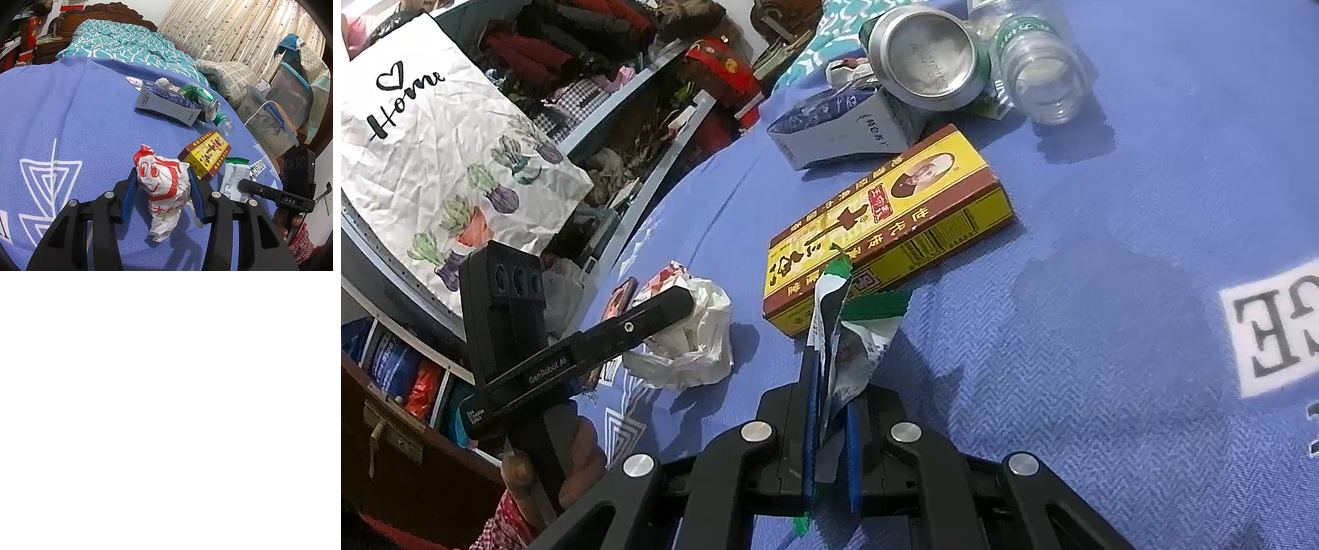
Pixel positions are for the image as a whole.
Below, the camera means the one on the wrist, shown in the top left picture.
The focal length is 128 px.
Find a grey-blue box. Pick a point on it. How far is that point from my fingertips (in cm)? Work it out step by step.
Where the fingertips would meet: pixel (162, 174), depth: about 13.1 cm
Grey-blue box: pixel (166, 103), depth: about 22.3 cm
Forward = object depth - fingertip depth = 22.3 - 13.1 = 9.2 cm
Right of the fingertips: about 0.7 cm
Down from the fingertips: about -10.2 cm
Straight-line distance = sqrt(forward^2 + right^2 + down^2) = sqrt(9.2^2 + 0.7^2 + (-10.2)^2) = 13.8 cm
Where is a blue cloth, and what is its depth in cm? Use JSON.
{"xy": [62, 104], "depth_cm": 15.8}
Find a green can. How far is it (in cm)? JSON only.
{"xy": [204, 100], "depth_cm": 24.2}
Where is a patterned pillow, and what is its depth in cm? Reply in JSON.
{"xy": [227, 77], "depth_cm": 64.4}
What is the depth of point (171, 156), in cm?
19.2
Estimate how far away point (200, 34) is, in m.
1.220
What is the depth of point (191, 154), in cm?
17.3
